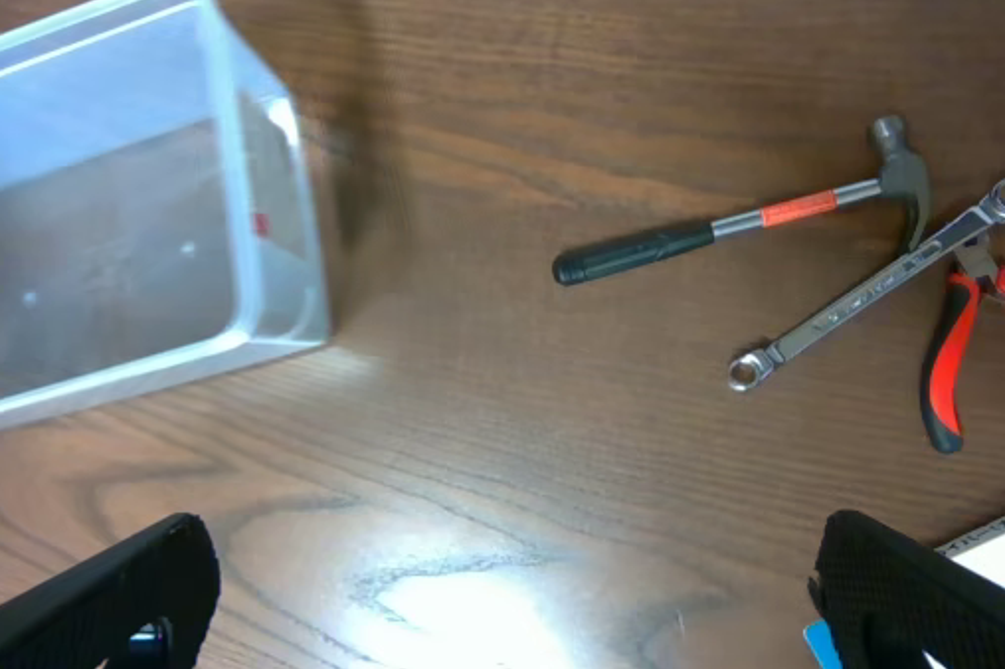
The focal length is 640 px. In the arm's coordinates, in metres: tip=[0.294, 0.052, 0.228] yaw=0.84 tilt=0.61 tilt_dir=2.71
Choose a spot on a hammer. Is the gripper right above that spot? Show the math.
Hammer: pixel (592, 262)
Where the gripper would land: (602, 470)
Error right in the picture ≈ -0.003 m
Error up in the picture ≈ 0.106 m
Picture right, in the arm's axes = (cos(yaw), sin(yaw)) = (cos(0.84), sin(0.84)) = (0.667, 0.745)
Picture up, in the arm's axes = (-sin(yaw), cos(yaw)) = (-0.745, 0.667)
Move = error right × picture right + error up × picture up = -0.003 × (0.667, 0.745) + 0.106 × (-0.745, 0.667) = (-0.081, 0.068) m
Goal = tip + move = (0.294, 0.052) + (-0.081, 0.068) = (0.213, 0.120) m
Length of the move = √((-0.081)² + 0.068²) = 0.106 m
Lined up (within 0.02 m)? 0.106 ≥ 0.02, so no
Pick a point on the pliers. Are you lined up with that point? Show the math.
Pliers: pixel (978, 276)
Where the gripper would land: (602, 470)
Error right in the picture ≈ 0.173 m
Error up in the picture ≈ 0.090 m
Picture right, in the arm's axes = (cos(yaw), sin(yaw)) = (cos(0.84), sin(0.84)) = (0.667, 0.745)
Picture up, in the arm's axes = (-sin(yaw), cos(yaw)) = (-0.745, 0.667)
Move = error right × picture right + error up × picture up = 0.173 × (0.667, 0.745) + 0.090 × (-0.745, 0.667) = (0.048, 0.189) m
Goal = tip + move = (0.294, 0.052) + (0.048, 0.189) = (0.342, 0.241) m
Length of the move = √(0.048² + 0.189²) = 0.195 m
Lined up (within 0.02 m)? 0.195 ≥ 0.02, so no
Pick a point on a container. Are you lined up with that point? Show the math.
Container: pixel (99, 250)
Where the gripper would land: (602, 470)
Error right in the picture ≈ -0.316 m
Error up in the picture ≈ 0.131 m
Picture right, in the arm's axes = (cos(yaw), sin(yaw)) = (cos(0.84), sin(0.84)) = (0.667, 0.745)
Picture up, in the arm's axes = (-sin(yaw), cos(yaw)) = (-0.745, 0.667)
Move = error right × picture right + error up × picture up = -0.316 × (0.667, 0.745) + 0.131 × (-0.745, 0.667) = (-0.308, -0.148) m
Goal = tip + move = (0.294, 0.052) + (-0.308, -0.148) = (-0.014, -0.096) m
Length of the move = √((-0.308)² + (-0.148)²) = 0.342 m
Lined up (within 0.02 m)? 0.342 ≥ 0.02, so no
